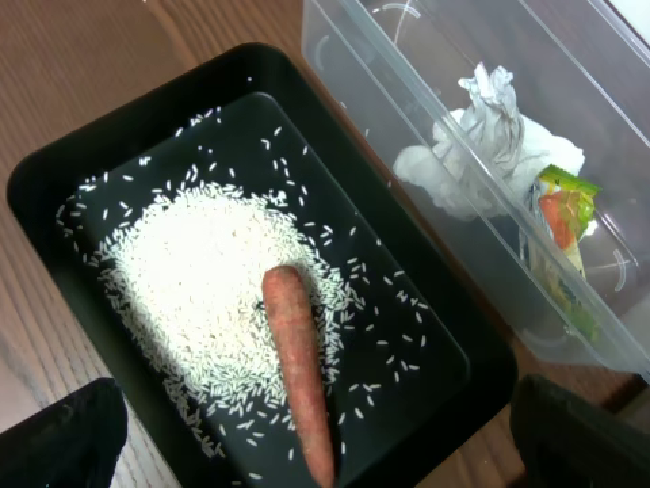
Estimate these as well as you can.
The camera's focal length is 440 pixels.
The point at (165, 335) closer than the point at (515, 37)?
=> Yes
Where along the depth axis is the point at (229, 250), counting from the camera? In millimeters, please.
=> Around 285 millimetres
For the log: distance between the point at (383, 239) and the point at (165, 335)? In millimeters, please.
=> Around 153 millimetres
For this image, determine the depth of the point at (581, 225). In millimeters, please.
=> Around 308 millimetres
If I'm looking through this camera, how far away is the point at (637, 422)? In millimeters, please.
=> Around 292 millimetres
